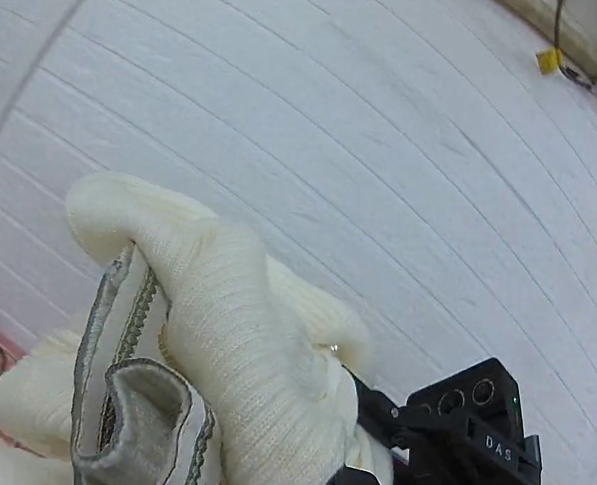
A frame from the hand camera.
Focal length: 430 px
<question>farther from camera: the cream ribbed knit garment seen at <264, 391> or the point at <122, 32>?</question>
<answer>The point at <122, 32> is deeper.</answer>
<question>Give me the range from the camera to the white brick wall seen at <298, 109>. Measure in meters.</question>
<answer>Roughly 0.576 m.</answer>
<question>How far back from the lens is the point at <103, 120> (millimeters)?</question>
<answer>The depth is 551 mm.</answer>
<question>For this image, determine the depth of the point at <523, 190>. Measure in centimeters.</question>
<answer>Estimated at 61.9 cm.</answer>
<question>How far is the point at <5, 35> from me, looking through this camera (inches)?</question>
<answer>I'd say 19.8 in.</answer>
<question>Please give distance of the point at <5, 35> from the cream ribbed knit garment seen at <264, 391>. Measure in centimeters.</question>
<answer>69.9 cm or so.</answer>
